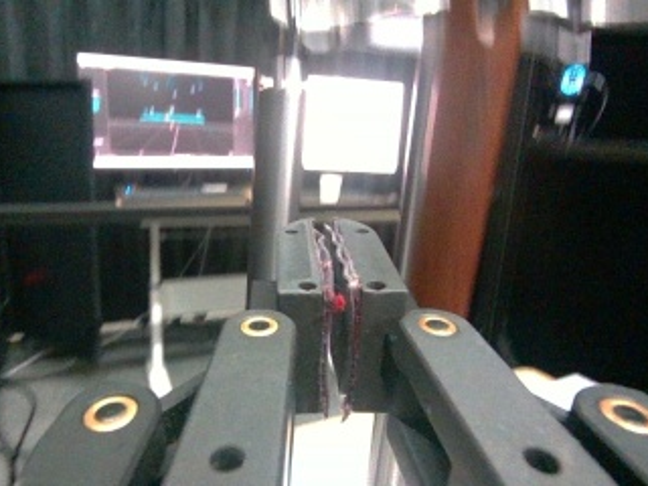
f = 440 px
Determine whether the spot at pixel (130, 152) is located at a distance greater than 3.6 feet from the camera.
yes

Determine whether the spot at pixel (424, 335) is located at a distance greater than 0.4 feet from the camera.
no

Determine whether the spot at pixel (215, 302) is located at a distance greater than 4 feet from the camera.
yes

Determine whether the spot at pixel (110, 55) is located at a distance greater than 2 feet from the camera.
yes

